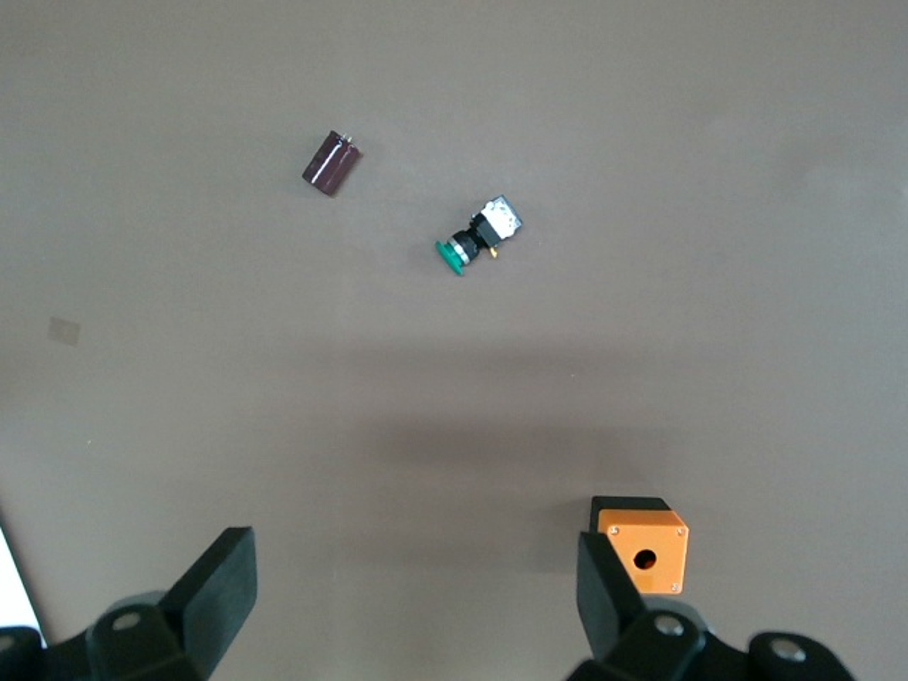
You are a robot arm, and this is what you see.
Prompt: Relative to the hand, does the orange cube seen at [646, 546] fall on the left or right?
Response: The answer is right.

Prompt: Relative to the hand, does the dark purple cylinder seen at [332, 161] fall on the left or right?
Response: The answer is left.

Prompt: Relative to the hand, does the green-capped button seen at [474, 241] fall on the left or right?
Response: The answer is right.

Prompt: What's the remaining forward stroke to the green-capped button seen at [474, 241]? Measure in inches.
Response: About 14.2 inches, forward only.

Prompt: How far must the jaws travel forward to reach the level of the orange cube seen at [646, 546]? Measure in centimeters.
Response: That'd be 33.9 centimeters.

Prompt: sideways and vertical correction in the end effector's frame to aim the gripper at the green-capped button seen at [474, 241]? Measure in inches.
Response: In the gripper's own frame, pointing the fingers straight at the green-capped button seen at [474, 241] calls for a shift of 1.2 inches to the right and 4.4 inches up.

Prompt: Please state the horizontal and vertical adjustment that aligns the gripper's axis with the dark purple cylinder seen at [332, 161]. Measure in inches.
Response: You'd move 3.9 inches to the left and 7.3 inches up.

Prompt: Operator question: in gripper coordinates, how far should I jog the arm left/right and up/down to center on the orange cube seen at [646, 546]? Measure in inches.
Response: Aligning the claw with the orange cube seen at [646, 546] in the gripper's own frame takes 7.7 inches to the right and 7.0 inches down.

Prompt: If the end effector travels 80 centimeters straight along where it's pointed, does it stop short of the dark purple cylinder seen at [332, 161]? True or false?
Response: False

